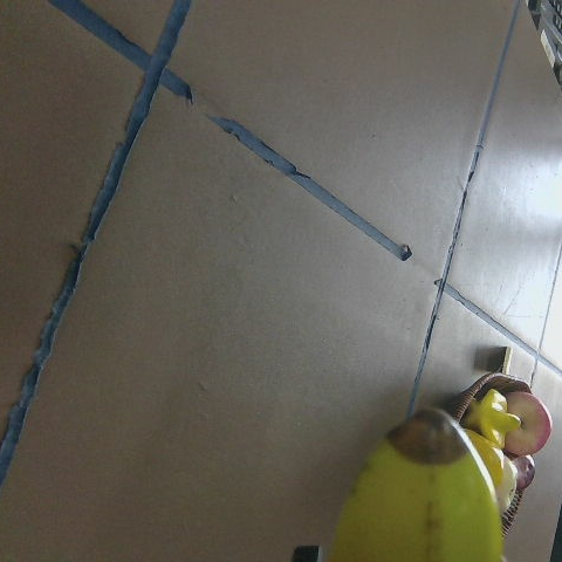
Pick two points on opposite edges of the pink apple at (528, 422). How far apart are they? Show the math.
Real size ≈ 8.0 cm
Edges: (527, 455), (529, 394)
Size in the image = sqrt((529 - 527)^2 + (455 - 394)^2) = 61 px
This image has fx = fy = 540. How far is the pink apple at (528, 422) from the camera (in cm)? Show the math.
Distance from the camera = focal length * real size / size in the image = 540 * 8.0 / 61 = 70.8 cm
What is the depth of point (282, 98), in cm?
38.6
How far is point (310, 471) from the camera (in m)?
0.465
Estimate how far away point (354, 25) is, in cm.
44.0
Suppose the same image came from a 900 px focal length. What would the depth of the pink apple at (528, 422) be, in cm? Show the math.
Distance from the camera = focal length * real size / size in the image = 900 * 8.0 / 61 = 118.0 cm
